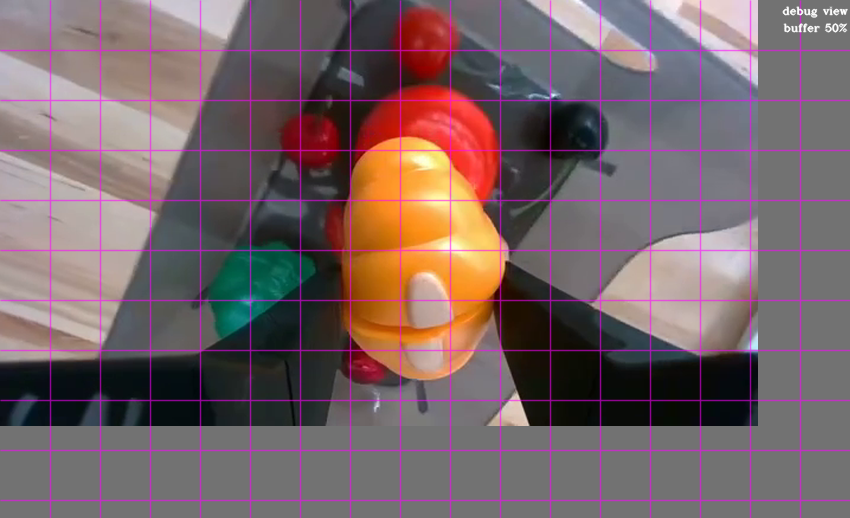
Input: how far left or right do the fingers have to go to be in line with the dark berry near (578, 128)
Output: Right by 65 mm
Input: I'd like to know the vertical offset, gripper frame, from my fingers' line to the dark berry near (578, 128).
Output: Up by 34 mm
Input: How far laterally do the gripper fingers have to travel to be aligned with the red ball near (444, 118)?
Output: Right by 8 mm
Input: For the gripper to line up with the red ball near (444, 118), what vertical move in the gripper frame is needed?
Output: Up by 41 mm
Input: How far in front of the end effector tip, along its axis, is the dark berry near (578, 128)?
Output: 59 mm
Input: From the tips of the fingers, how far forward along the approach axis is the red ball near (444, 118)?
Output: 34 mm
